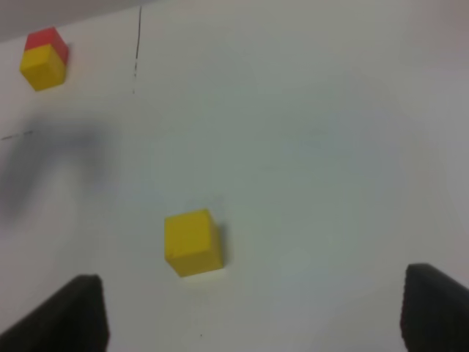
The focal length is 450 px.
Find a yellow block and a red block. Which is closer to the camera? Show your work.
Yellow block: pixel (193, 251), depth ~ 37.4 cm
Red block: pixel (47, 36), depth ~ 64.5 cm
Depths: 37.4 < 64.5
Closer to the camera: yellow block
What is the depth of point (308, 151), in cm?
47.1
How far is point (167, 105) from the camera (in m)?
0.56
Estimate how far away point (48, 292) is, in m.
0.42
